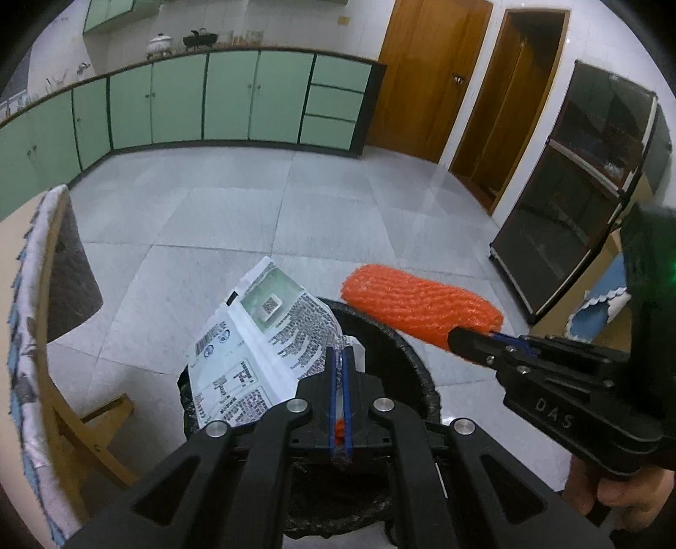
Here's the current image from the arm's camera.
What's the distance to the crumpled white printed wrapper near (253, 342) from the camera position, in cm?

16.0 cm

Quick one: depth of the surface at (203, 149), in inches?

58.8 in

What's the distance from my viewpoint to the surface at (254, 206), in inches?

42.3 in

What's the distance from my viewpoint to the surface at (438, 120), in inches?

76.2 in

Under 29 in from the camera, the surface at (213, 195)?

no

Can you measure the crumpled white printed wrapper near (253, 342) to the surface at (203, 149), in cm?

192.4 cm

